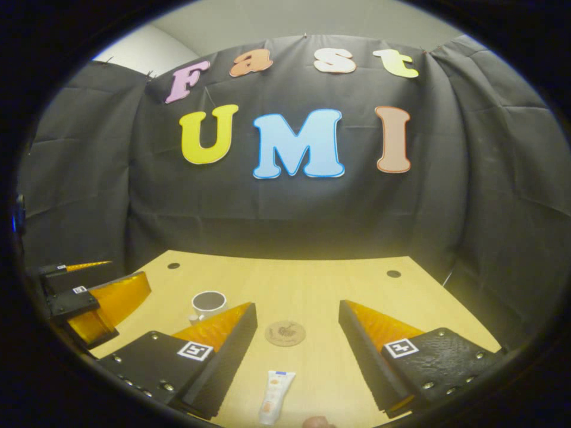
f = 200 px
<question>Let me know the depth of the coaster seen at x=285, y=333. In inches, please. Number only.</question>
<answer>13.9</answer>
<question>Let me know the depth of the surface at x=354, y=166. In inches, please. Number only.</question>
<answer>27.0</answer>
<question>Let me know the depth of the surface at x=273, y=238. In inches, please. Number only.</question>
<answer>32.0</answer>
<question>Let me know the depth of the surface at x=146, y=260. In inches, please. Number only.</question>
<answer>38.1</answer>
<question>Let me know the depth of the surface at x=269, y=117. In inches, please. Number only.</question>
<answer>28.3</answer>
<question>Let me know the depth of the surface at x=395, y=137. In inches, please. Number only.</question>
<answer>24.5</answer>
